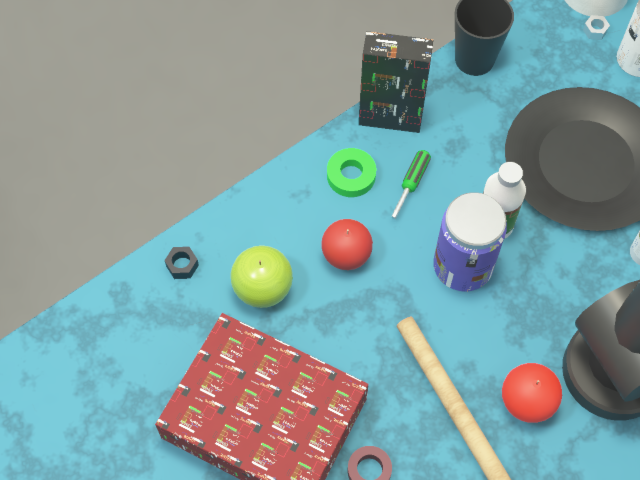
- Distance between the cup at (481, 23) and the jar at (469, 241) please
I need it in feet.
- Approximately 1.4 feet.
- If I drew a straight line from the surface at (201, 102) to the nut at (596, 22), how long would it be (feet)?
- Approximately 4.0 feet.
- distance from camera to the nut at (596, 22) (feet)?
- Approximately 5.4 feet.
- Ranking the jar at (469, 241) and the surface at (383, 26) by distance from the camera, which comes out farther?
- The surface at (383, 26).
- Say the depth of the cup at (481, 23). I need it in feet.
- Approximately 5.3 feet.
